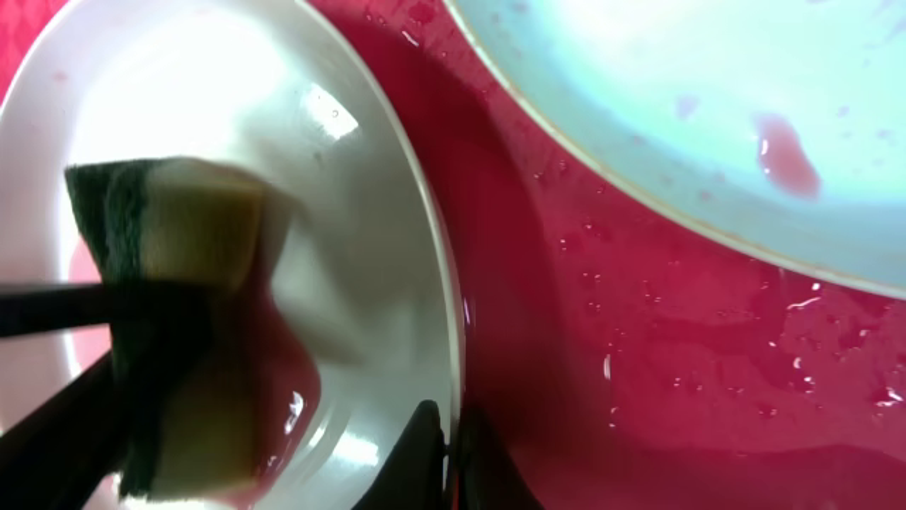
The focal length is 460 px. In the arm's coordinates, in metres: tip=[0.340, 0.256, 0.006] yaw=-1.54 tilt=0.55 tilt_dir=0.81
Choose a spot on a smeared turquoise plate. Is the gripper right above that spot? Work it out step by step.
Smeared turquoise plate: at (709, 98)
Where the gripper would land: (469, 402)
Error right in the image: about 0.046 m
Error up in the image: about 0.063 m
Image right, in the arm's axes = (cos(yaw), sin(yaw)) = (cos(-1.54), sin(-1.54)) = (0.031, -1.000)
Image up, in the arm's axes = (-sin(yaw), cos(yaw)) = (1.000, 0.031)
Move = error right * image right + error up * image up = 0.046 * (0.031, -1.000) + 0.063 * (1.000, 0.031) = (0.064, -0.044) m
Target = tip + move = (0.340, 0.256) + (0.064, -0.044) = (0.404, 0.212) m
Distance to move = sqrt(0.064^2 + (-0.044)^2) = 0.078 m
Lined up (within 0.02 m)? 0.078 >= 0.02, so no
